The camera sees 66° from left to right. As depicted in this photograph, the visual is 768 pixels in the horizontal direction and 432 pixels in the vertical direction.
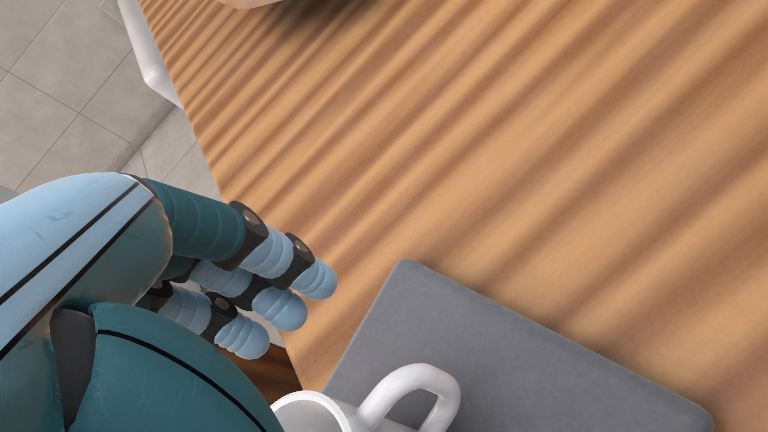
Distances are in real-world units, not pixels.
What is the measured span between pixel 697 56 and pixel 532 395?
0.689 feet

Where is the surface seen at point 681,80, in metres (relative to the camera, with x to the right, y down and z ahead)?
(0.167, -0.076, 0.331)

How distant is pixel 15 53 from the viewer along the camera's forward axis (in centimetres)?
233.1

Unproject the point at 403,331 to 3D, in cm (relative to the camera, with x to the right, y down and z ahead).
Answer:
(1.2, 6.8, 34.9)

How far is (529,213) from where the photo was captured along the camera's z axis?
1.160 ft

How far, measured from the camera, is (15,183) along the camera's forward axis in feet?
8.56

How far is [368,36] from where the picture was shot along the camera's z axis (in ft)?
1.79

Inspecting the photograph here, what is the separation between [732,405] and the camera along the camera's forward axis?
9.81 inches

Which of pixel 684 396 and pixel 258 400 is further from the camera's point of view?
pixel 684 396

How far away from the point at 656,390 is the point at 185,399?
0.24m

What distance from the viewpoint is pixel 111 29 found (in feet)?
7.97

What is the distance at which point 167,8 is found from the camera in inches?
36.96

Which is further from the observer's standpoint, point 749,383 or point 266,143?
point 266,143

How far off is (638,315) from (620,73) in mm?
153

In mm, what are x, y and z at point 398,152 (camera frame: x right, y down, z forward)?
(11, -48, 450)

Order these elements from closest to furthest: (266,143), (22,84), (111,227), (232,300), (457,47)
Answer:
(111,227)
(232,300)
(457,47)
(266,143)
(22,84)

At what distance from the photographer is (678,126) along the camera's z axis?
320 millimetres

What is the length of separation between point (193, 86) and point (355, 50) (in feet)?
0.94

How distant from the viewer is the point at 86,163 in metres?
2.69

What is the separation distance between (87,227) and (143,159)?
280.3 centimetres

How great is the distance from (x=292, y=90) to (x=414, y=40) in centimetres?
14.8

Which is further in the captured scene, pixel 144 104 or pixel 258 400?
pixel 144 104

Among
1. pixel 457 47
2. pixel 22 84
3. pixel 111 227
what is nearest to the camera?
pixel 111 227
